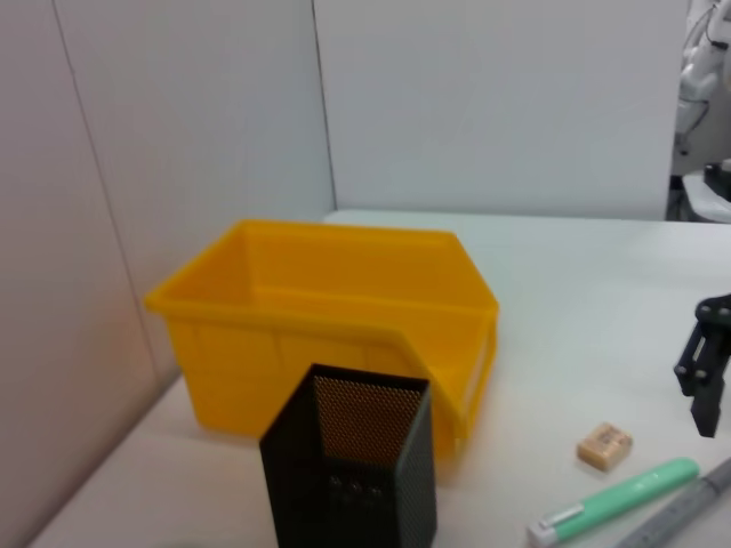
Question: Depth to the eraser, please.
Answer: From the lens, the eraser is about 458 millimetres away.

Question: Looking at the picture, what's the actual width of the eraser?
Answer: The width of the eraser is 34 millimetres.

